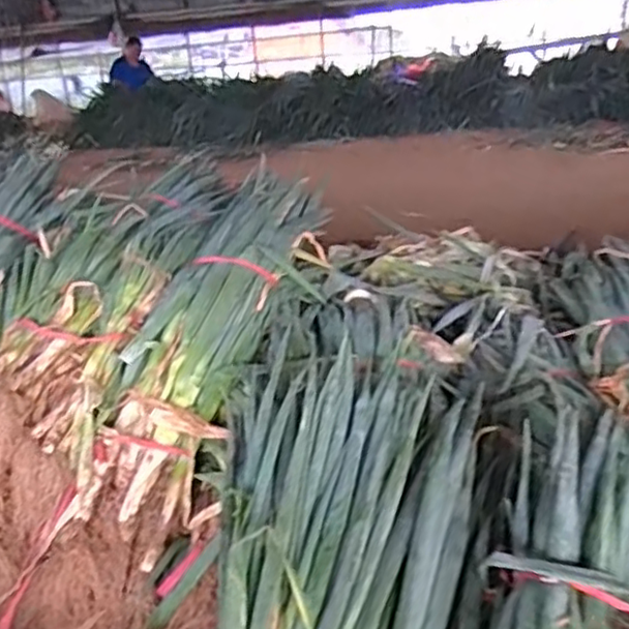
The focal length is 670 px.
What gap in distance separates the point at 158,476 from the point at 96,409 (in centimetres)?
14.4

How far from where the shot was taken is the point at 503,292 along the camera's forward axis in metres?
1.55

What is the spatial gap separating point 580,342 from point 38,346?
1.03 m

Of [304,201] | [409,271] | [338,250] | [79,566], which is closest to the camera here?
[79,566]

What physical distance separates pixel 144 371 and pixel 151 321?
9.3 cm

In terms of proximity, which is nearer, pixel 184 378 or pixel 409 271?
pixel 184 378

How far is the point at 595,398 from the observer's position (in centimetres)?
120.2

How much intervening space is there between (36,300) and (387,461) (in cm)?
70.3

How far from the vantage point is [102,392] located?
1.07 metres

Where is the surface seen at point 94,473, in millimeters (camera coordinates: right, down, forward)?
(-323, 234, 984)

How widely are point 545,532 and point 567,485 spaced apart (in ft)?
0.25

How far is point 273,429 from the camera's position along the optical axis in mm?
960

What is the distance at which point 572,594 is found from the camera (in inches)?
29.54

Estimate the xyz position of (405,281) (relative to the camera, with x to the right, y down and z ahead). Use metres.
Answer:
(0.248, -0.089, 1.834)

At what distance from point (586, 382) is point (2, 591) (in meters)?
1.04

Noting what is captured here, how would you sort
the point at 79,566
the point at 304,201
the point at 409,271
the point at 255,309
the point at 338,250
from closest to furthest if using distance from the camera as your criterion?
the point at 79,566 → the point at 255,309 → the point at 304,201 → the point at 409,271 → the point at 338,250

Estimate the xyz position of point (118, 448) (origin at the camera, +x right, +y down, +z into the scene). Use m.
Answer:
(-0.302, 0.207, 1.031)

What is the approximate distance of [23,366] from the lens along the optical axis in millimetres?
1091

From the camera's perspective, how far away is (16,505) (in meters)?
0.99

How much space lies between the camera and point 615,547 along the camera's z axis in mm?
800

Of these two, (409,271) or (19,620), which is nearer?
(19,620)

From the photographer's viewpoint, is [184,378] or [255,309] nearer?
[184,378]

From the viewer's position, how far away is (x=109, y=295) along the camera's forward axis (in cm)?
118.7
